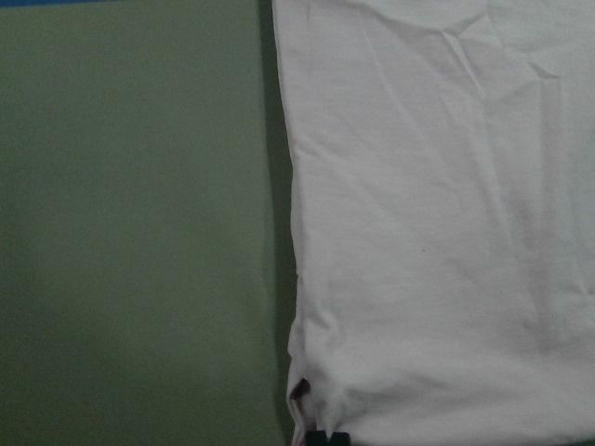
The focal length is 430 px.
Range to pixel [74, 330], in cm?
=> ~16.9 cm.
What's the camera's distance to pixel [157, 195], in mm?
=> ~184 mm.
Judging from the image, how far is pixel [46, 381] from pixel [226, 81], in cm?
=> ~14.5 cm.
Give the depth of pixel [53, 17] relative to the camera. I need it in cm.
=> ~19.7 cm.
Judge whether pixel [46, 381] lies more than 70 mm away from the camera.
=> Yes.
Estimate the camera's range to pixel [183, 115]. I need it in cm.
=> ~19.4 cm.
